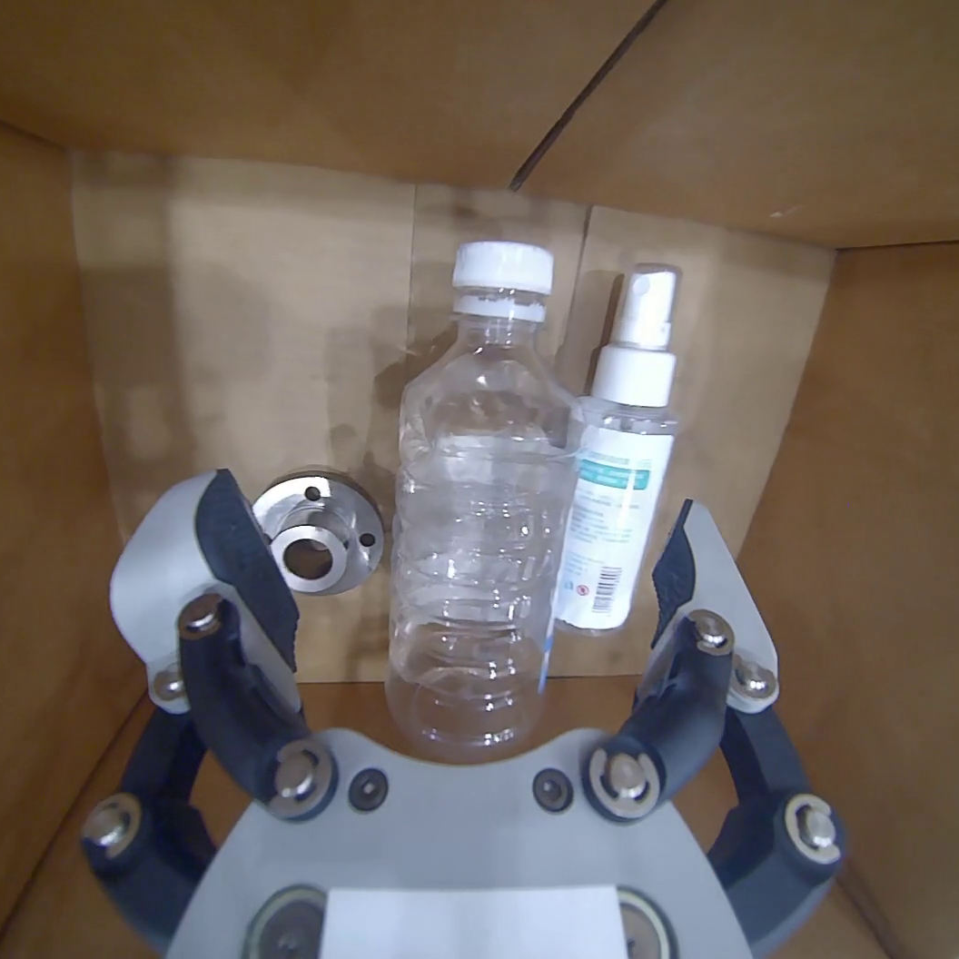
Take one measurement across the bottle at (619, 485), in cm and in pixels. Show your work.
Actual span ~ 14.5 cm
Endpoints: (602, 634), (646, 265)
Span in the image = sqrt((646 - 602)**2 + (634 - 265)**2) = 372 px
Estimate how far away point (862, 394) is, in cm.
16.7
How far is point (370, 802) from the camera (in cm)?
5.7
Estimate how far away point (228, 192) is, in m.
0.14
